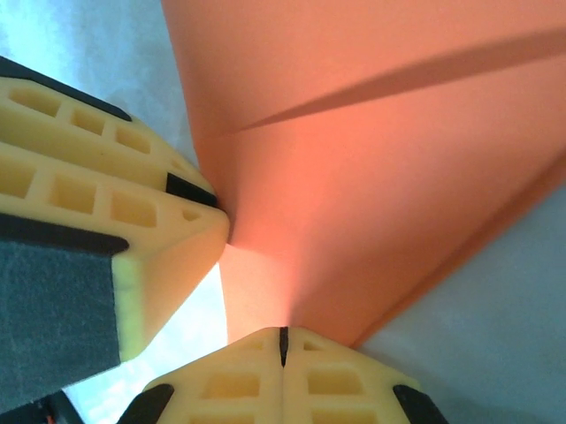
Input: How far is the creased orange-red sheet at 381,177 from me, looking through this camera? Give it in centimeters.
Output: 7
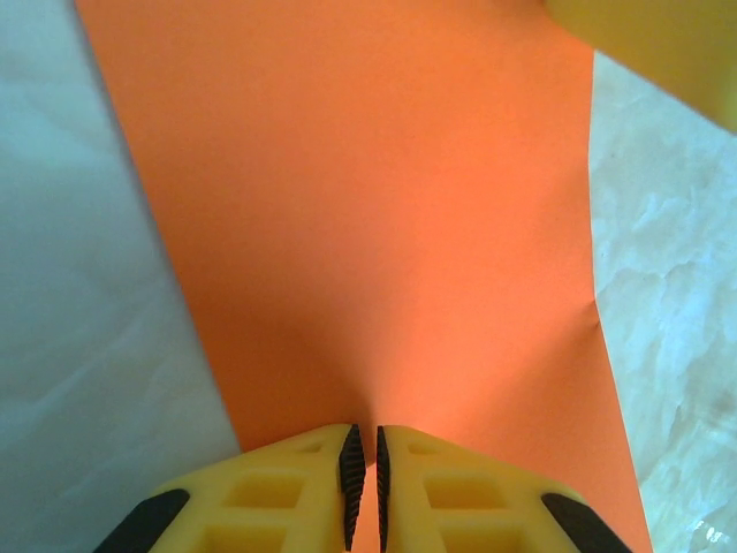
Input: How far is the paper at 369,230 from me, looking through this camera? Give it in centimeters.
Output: 8
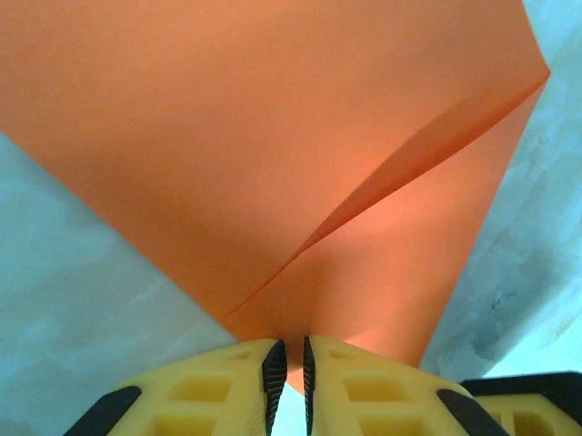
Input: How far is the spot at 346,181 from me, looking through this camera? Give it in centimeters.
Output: 8
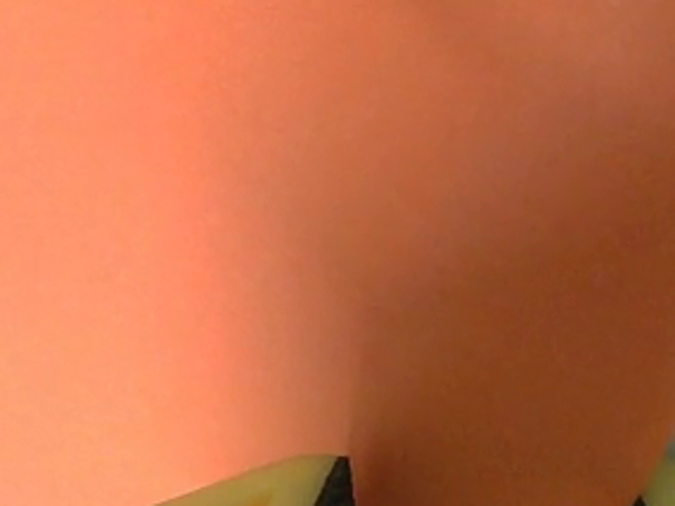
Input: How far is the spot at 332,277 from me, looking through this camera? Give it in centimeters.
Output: 9
